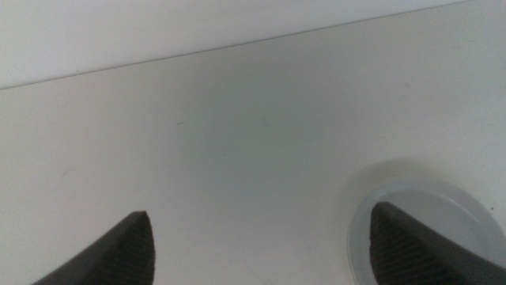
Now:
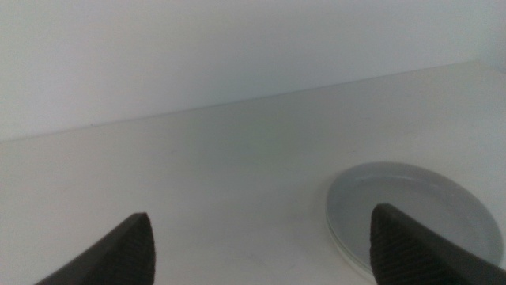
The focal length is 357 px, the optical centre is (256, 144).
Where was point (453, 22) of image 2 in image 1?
out of view
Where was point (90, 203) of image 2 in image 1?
[87, 205]
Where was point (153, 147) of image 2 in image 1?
[148, 121]
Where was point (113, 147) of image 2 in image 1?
[101, 119]
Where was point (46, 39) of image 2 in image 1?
out of view
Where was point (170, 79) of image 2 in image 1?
[162, 29]
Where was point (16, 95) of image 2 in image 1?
out of view
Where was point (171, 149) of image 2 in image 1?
[170, 125]
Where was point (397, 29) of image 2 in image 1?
out of view
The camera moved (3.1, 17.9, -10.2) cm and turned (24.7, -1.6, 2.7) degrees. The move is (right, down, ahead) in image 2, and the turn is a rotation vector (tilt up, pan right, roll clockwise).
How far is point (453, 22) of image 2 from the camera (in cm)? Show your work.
Match in image 1: out of view, so can't triangulate
Depth ≈ 71.4 cm
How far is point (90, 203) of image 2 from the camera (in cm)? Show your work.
Match in image 1: (87, 205)
Lens distortion: small
With the camera's turn undone = (87, 205) rotated by (-24.7, 1.6, -2.7) degrees = (75, 396)
Parallax in y = 396 - 203 = 193 px
Pixels from centre = 396 - 144 = 252 px
Depth = (focal length * move down - pixels from centre * move ahead) / parallax = (357 * 17.9 - 252 * (-10.2)) / 193 = (6390.3 - (-2570.4)) / 193 = 8960.7 / 193 = 46.4 cm
